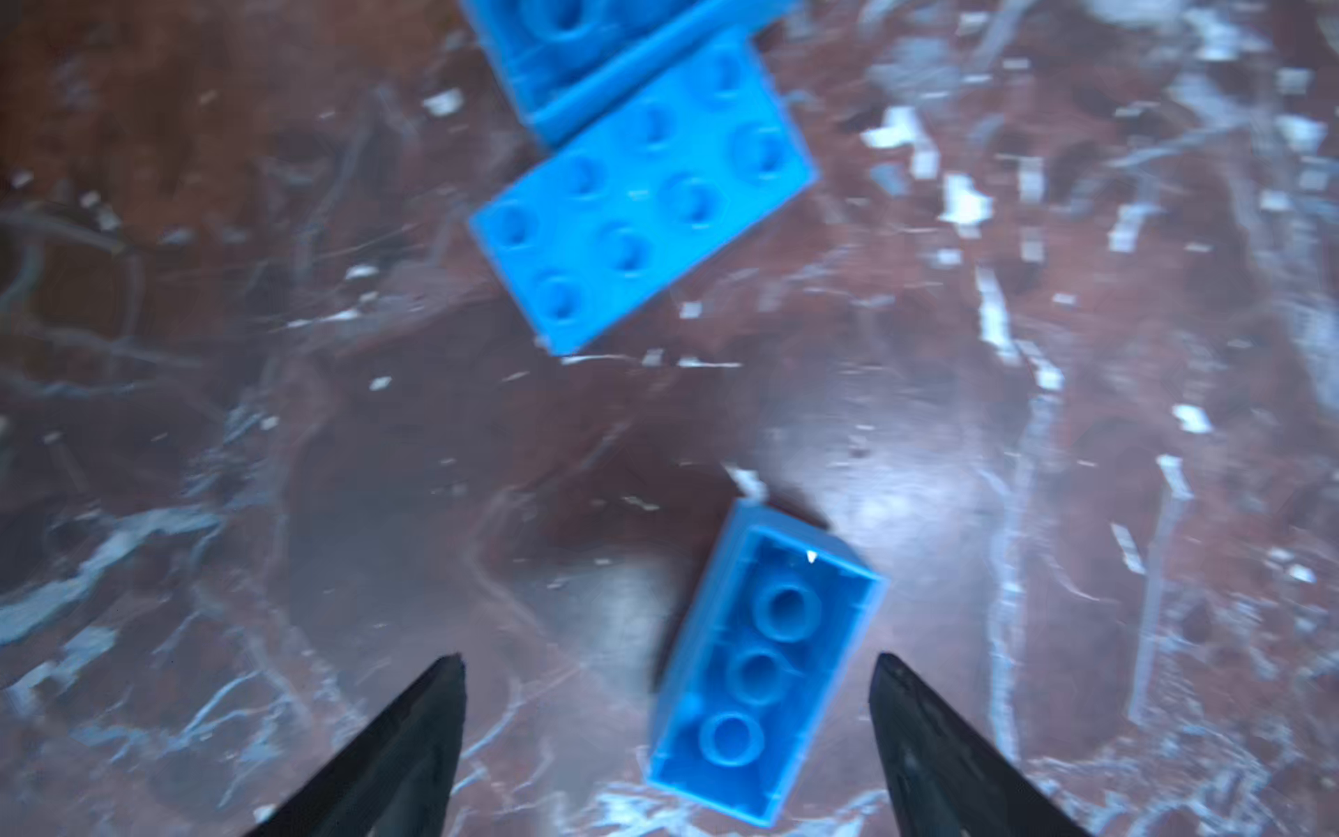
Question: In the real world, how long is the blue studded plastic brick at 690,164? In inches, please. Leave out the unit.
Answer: 2.5

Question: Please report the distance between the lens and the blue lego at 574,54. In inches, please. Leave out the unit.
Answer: 3.6

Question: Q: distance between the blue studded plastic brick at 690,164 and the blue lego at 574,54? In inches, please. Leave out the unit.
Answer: 1.2

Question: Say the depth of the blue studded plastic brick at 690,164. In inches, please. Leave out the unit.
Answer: 3.7

